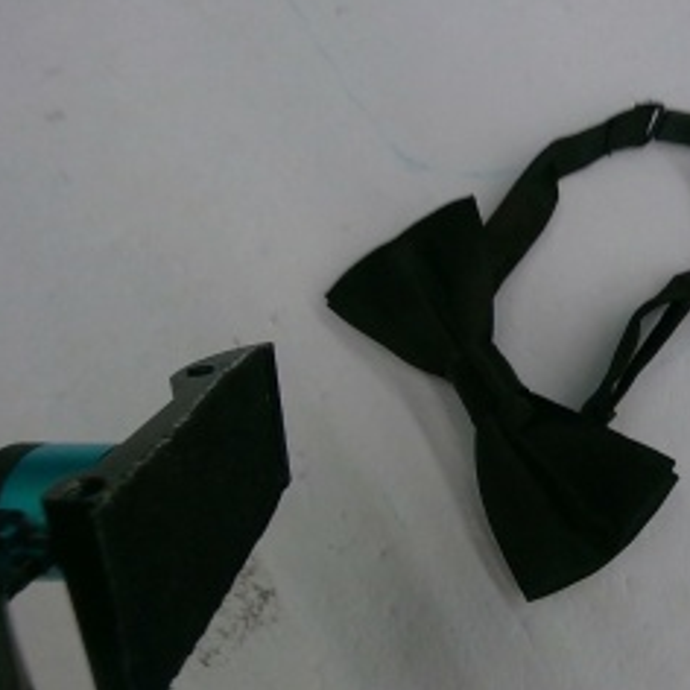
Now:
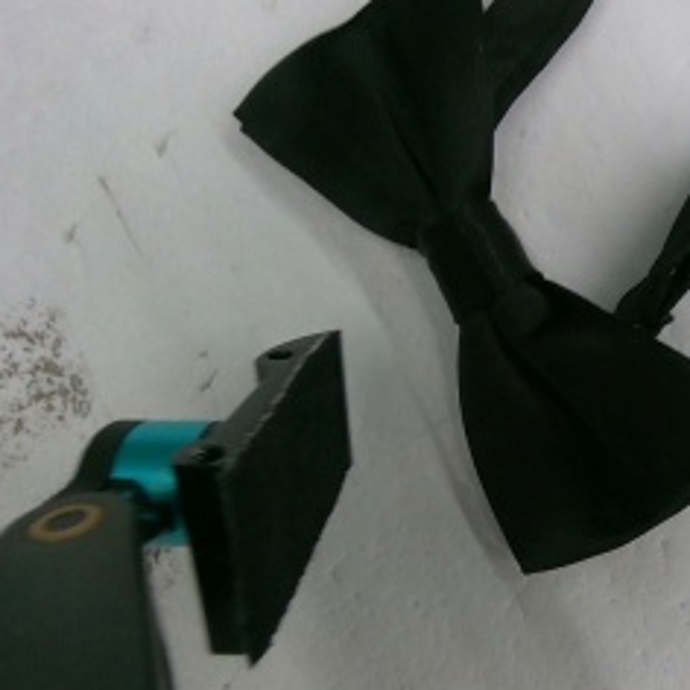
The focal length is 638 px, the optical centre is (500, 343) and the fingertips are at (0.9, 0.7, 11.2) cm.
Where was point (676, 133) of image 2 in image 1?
[612, 295]
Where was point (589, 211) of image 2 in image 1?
[557, 349]
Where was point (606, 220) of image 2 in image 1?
[569, 354]
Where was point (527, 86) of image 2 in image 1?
[512, 270]
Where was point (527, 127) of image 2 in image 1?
[514, 296]
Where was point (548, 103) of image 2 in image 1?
[526, 281]
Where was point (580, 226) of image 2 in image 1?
[552, 358]
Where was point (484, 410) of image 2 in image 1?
[495, 482]
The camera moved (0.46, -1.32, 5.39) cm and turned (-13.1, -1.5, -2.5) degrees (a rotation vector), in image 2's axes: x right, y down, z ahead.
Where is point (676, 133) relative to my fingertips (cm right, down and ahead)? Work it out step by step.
Match in image 1: (612, 295)
Lens distortion: small
Without the rotation = (612, 295) rotated by (13.1, 1.5, 2.5) degrees = (640, 148)
Disparity in x = 640 - 676 = -36 px
Pixels from centre = 640 - 500 = 140 px
Depth = (focal length * move right - pixels from centre * move ahead) / disparity = (638 * 0.46 - 140 * 5.39) / (-36) = (293.48 - 754.6) / (-36) = -461.12 / (-36) = 12.8 cm
Right of the camera = (x - centre x) * depth / focal length = (676 - 500) * 12.8 / 638 = 3.5 cm
Down from the camera = (y - centre y) * depth / focal length = (133 - 343) * 12.8 / 638 = -4.2 cm
Offset = (right, down, depth) - fingertips = (3.5, -4.2, 12.8) - (0.9, 0.7, 11.2) = (2.6, -4.9, 1.6) cm
If I closed now, would that point be between the fingertips? no
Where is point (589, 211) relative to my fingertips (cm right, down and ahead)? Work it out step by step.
Match in image 1: (557, 349)
Lens distortion: small
Without the rotation = (557, 349) rotated by (13.1, 1.5, 2.5) degrees = (578, 204)
Disparity in x = 578 - 589 = -11 px
Pixels from centre = 578 - 500 = 78 px
Depth = (focal length * move right - pixels from centre * move ahead) / disparity = (638 * 0.46 - 78 * 5.39) / (-11) = (293.48 - 420.42) / (-11) = -126.94 / (-11) = 11.5 cm
Right of the camera = (x - centre x) * depth / focal length = (589 - 500) * 11.5 / 638 = 1.6 cm
Down from the camera = (y - centre y) * depth / focal length = (211 - 343) * 11.5 / 638 = -2.4 cm
Offset = (right, down, depth) - fingertips = (1.6, -2.4, 11.5) - (0.9, 0.7, 11.2) = (0.7, -3.1, 0.3) cm
If I closed now, would that point be between the fingertips? no
